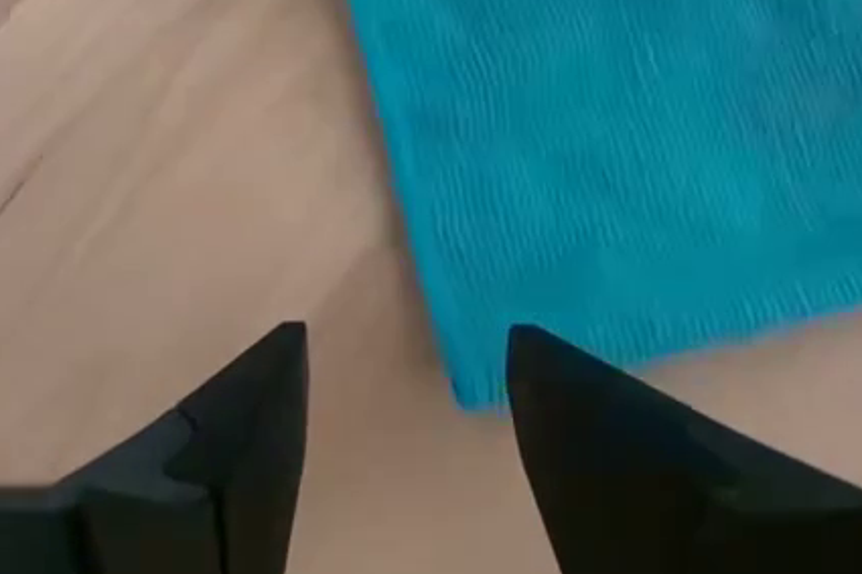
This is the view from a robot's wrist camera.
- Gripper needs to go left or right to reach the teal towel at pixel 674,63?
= right
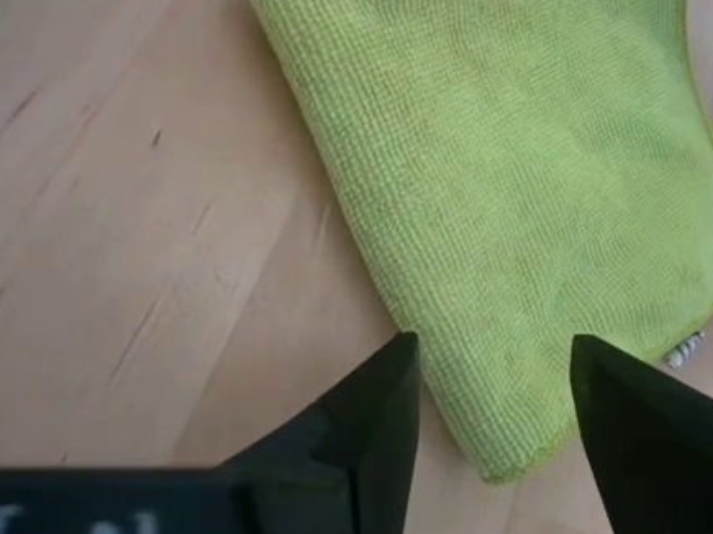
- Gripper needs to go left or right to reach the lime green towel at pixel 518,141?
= right
